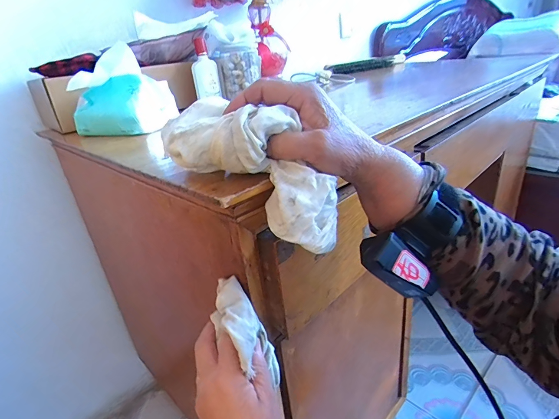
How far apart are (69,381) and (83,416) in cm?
11.7

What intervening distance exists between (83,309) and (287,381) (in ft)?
2.396

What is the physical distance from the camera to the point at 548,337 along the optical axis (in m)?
0.257

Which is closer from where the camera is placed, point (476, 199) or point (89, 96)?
point (476, 199)

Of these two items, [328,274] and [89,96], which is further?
[89,96]

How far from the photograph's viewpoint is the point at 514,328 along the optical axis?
286mm

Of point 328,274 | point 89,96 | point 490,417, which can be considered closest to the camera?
point 328,274

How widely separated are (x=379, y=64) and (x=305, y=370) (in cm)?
104.1

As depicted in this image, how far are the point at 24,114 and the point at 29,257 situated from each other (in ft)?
1.084

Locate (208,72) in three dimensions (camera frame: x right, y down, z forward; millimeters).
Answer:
(-146, -283, 692)

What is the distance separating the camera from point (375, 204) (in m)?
0.299

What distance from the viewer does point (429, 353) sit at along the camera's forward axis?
3.384 feet

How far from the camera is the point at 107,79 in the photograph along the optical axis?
19.84 inches

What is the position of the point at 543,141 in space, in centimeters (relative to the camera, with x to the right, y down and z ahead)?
(82.6, -21.3, 105.1)

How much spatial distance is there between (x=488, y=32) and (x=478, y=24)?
0.513 m

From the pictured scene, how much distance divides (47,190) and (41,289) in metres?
0.250

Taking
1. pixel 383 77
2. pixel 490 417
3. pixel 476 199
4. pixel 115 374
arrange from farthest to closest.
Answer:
1. pixel 383 77
2. pixel 115 374
3. pixel 490 417
4. pixel 476 199

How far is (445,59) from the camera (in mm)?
1222

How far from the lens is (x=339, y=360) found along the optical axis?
19.55 inches

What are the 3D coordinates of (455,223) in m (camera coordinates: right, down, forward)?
(0.147, 0.011, 0.280)

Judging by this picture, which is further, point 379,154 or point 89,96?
point 89,96

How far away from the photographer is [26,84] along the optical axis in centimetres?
68.3

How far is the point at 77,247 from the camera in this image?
0.845 m
